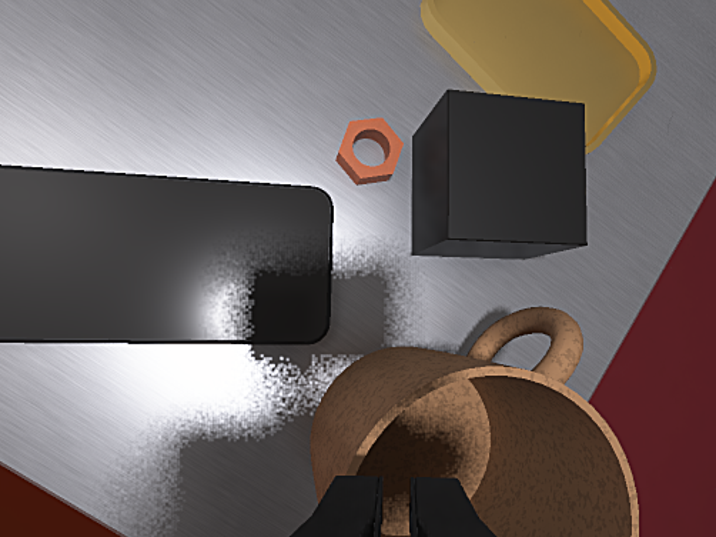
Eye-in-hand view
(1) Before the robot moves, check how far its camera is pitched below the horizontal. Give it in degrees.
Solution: 81
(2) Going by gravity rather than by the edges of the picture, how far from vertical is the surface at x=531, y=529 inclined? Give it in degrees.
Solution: 0
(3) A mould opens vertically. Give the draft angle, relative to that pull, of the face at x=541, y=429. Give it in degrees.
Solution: 0
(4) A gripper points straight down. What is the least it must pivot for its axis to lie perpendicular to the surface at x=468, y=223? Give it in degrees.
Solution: 0
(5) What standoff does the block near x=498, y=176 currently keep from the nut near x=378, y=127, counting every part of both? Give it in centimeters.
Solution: 0.7
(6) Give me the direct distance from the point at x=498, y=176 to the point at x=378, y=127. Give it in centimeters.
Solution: 6.5
